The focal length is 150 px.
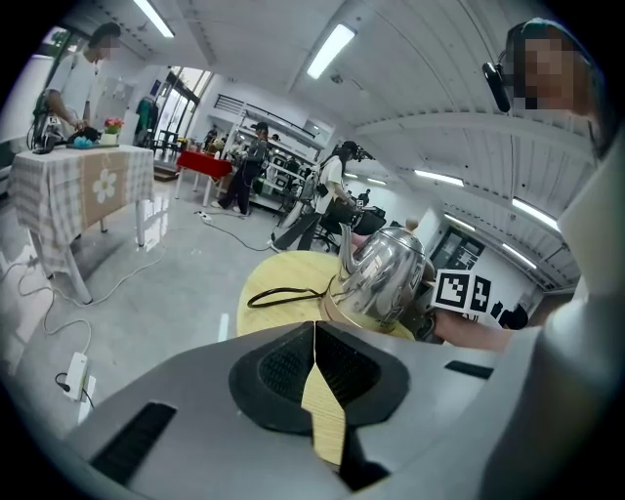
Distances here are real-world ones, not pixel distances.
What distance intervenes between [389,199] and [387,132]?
2472 millimetres

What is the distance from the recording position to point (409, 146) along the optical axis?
2.591 m

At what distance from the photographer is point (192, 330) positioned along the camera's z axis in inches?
26.21

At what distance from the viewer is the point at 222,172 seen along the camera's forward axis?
199.6 centimetres

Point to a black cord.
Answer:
[278,294]

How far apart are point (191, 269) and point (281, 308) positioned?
4.005 ft

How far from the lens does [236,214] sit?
230.4 centimetres

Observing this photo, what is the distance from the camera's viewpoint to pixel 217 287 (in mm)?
1015

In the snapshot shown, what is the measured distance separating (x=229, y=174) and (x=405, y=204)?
5.136 m

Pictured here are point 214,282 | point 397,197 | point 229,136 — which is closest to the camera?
point 214,282

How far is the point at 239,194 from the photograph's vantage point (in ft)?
7.511

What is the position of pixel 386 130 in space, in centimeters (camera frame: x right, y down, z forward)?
(145.2, -237.4, 228.3)

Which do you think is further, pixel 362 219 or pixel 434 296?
pixel 362 219

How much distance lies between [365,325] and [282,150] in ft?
11.547

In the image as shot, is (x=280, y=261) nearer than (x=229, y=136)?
Yes

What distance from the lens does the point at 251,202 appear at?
10.220 feet

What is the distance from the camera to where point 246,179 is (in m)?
2.199

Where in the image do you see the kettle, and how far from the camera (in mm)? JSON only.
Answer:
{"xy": [386, 273], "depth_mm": 203}

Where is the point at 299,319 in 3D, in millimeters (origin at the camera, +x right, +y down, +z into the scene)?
(-25, 125, 245)
